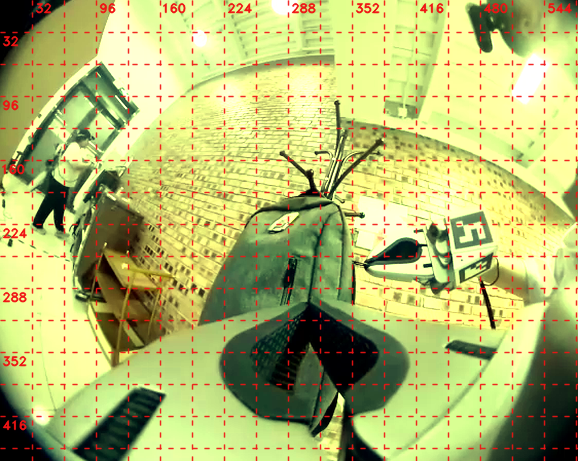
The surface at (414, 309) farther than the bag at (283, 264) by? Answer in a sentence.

The extra depth of the surface at (414, 309) over the bag at (283, 264) is 33.2 cm.

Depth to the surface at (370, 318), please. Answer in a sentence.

Looking through the camera, the surface at (370, 318) is about 7.1 cm away.

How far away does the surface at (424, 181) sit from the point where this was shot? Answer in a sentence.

The surface at (424, 181) has a depth from the camera of 74.9 cm.

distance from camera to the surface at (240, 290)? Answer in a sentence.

The surface at (240, 290) sits 22.1 cm from the camera.

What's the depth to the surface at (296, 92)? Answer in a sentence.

The z-distance from the camera to the surface at (296, 92) is 143.0 cm.

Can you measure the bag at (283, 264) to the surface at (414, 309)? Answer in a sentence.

Measured in 3D, the distance from the bag at (283, 264) to the surface at (414, 309) is 75.9 cm.

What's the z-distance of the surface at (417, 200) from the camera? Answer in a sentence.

The distance between the lens and the surface at (417, 200) is 72.3 cm.

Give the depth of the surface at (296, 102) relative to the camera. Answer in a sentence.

The picture puts the surface at (296, 102) at a depth of 132.7 cm.

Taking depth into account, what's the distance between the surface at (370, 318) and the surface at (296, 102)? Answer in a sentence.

The direct distance between the surface at (370, 318) and the surface at (296, 102) works out to 186.9 cm.

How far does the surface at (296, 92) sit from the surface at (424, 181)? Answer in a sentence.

As the crow flies, the surface at (424, 181) to the surface at (296, 92) is 167.5 cm.

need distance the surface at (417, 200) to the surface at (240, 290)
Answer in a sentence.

The actual distance between the surface at (417, 200) and the surface at (240, 290) is close to 100.3 cm.

